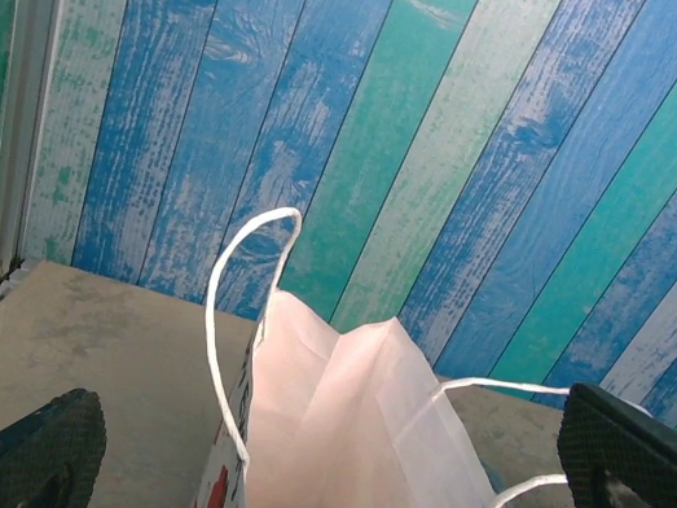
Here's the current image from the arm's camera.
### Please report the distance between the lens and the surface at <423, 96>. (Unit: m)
0.638 meters.

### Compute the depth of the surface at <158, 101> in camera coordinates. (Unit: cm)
That's 61.4 centimeters.

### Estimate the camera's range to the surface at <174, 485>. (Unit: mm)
I'd say 476 millimeters.

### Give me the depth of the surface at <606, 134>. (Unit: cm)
About 67.4 centimeters from the camera.

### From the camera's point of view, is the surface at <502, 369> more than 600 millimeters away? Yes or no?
yes

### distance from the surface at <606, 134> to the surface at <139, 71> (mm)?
It's about 607 millimeters.

